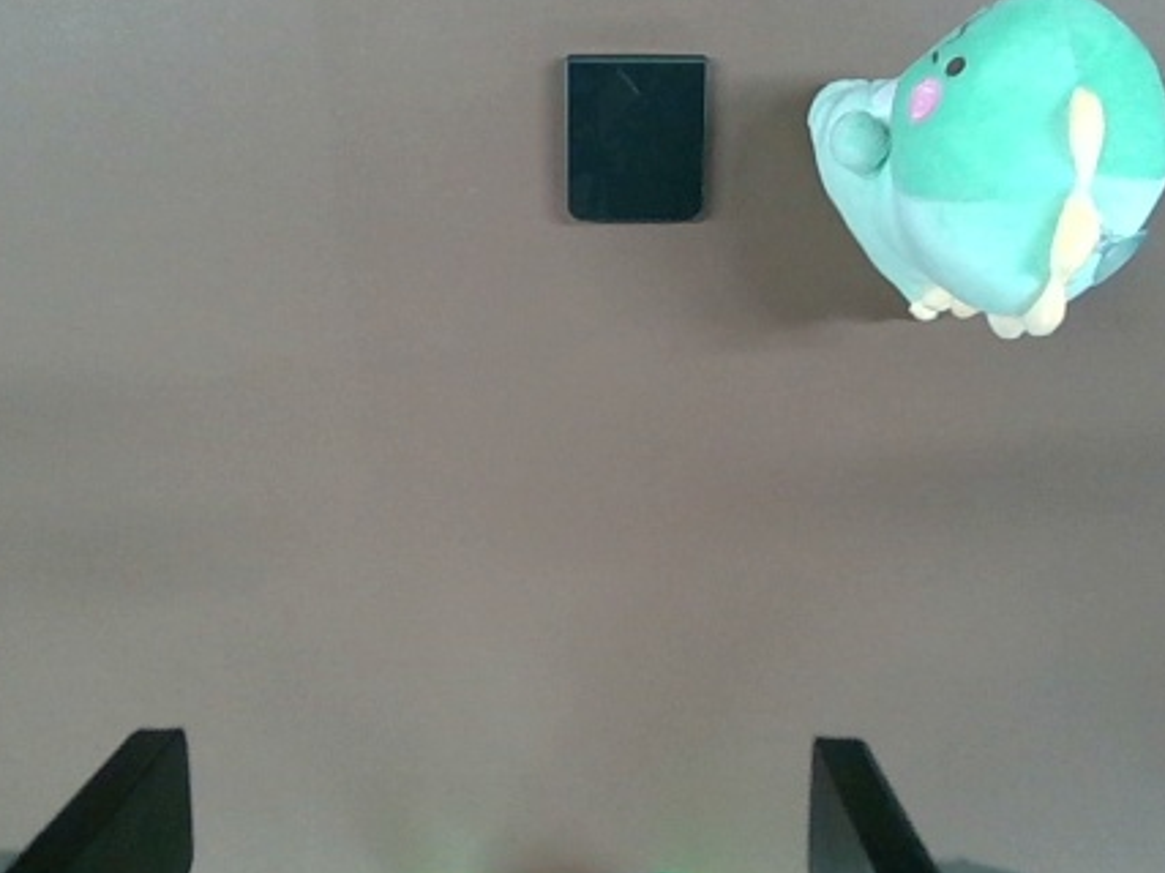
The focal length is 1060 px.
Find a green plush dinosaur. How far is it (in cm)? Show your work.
Position in the image: (1010, 159)
Opposite edges: (945, 36), (1076, 300)
Span in pixels = √((1076 − 945)² + (300 − 36)²) = 295 px
True span ≈ 11.5 cm
Distance from the camera = focal length × true span ÷ span in pixels = 1060 × 11.5 ÷ 295 = 41.3 cm
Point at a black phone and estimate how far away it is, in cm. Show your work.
Position in the image: (634, 135)
Opposite edges: (638, 55), (638, 222)
Span in pixels = 222 − 55 = 167 px
True span ≈ 8.5 cm
Distance from the camera = focal length × true span ÷ span in pixels = 1060 × 8.5 ÷ 167 = 54.0 cm
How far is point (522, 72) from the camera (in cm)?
55.1
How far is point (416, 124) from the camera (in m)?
0.56
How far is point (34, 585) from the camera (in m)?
0.64
